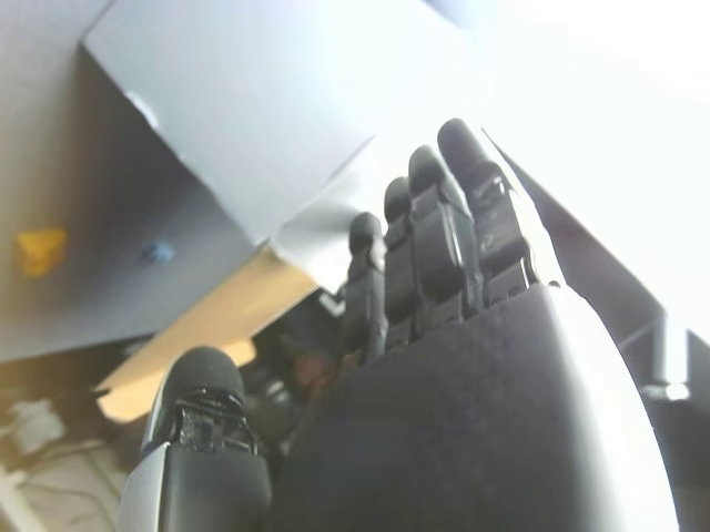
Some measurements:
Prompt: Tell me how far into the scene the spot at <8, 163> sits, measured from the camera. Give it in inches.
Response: ~9.1 in.

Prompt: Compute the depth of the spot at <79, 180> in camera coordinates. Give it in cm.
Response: ~28.0 cm.

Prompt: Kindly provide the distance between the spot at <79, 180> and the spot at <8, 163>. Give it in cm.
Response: ~5.0 cm.

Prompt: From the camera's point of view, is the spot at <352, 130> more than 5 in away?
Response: Yes.

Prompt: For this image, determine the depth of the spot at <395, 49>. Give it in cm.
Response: ~17.2 cm.

